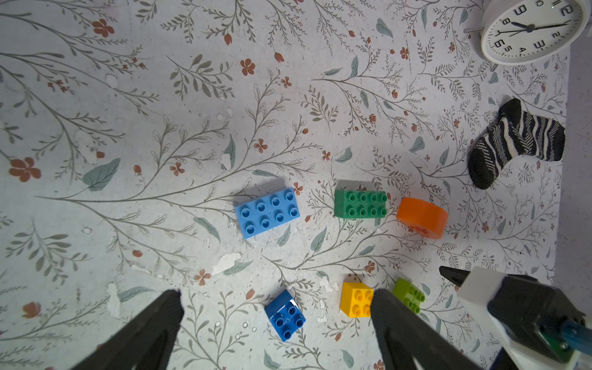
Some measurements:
[INFO] hand move to the dark-blue brick seen at [285, 315]: right by 3 mm, down by 130 mm, forward by 75 mm
